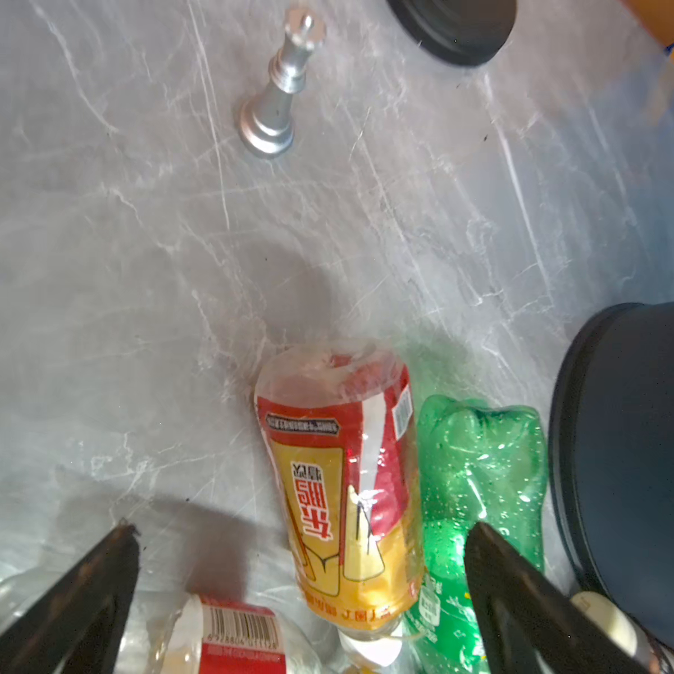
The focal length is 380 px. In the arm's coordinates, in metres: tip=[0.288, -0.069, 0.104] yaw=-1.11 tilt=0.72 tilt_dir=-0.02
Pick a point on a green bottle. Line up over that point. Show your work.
Green bottle: pixel (483, 461)
Going straight down, the gripper lands at: (226, 476)
Gap right in the picture ≈ 0.101 m
Gap up in the picture ≈ 0.007 m
Picture right, in the arm's axes = (cos(yaw), sin(yaw)) = (cos(-1.11), sin(-1.11)) = (0.445, -0.896)
Picture up, in the arm's axes = (-sin(yaw), cos(yaw)) = (0.896, 0.445)
Move = gap right × picture right + gap up × picture up = 0.101 × (0.445, -0.896) + 0.007 × (0.896, 0.445) = (0.051, -0.087) m
Goal = tip + move = (0.288, -0.069) + (0.051, -0.087) = (0.339, -0.156) m
Length of the move = √(0.051² + (-0.087)²) = 0.101 m
Already lined up (within 0.02 m)? 0.101 ≥ 0.02, so no
